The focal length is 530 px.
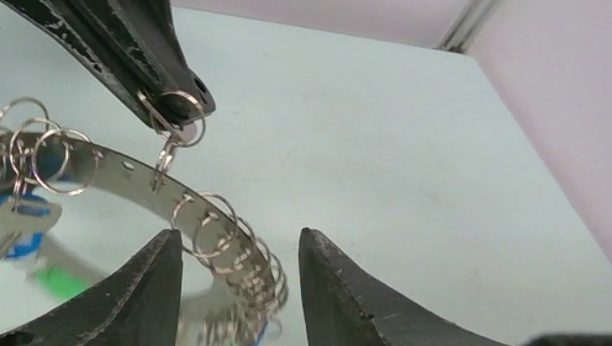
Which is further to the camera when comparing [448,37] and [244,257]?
[448,37]

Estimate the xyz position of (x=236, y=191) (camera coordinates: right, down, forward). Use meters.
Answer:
(-0.068, 0.018, 0.503)

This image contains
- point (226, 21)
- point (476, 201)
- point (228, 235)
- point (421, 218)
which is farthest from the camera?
point (226, 21)

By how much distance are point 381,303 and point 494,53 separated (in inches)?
32.54

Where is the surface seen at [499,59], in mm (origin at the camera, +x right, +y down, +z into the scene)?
(287, -171, 840)

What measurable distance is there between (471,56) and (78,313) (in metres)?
0.885

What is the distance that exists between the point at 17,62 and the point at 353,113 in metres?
0.379

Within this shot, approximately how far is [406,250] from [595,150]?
0.315m

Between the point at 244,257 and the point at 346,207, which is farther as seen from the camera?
the point at 346,207

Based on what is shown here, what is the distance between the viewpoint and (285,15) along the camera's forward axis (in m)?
0.799

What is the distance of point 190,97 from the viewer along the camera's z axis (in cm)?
15.5

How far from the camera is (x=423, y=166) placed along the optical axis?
2.104ft

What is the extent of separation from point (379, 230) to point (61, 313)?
0.477 meters

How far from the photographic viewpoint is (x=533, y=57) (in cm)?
78.4

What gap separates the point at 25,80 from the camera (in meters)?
0.487

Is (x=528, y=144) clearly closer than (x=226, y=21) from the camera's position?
No

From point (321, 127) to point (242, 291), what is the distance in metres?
0.434

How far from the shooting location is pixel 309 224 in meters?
0.514

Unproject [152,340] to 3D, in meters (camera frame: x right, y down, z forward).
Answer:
(-0.028, 0.030, 0.093)

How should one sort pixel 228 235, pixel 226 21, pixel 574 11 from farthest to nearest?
pixel 574 11 → pixel 226 21 → pixel 228 235

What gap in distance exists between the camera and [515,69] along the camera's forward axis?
2.661ft

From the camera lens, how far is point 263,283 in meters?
0.197

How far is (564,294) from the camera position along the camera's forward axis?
0.592m
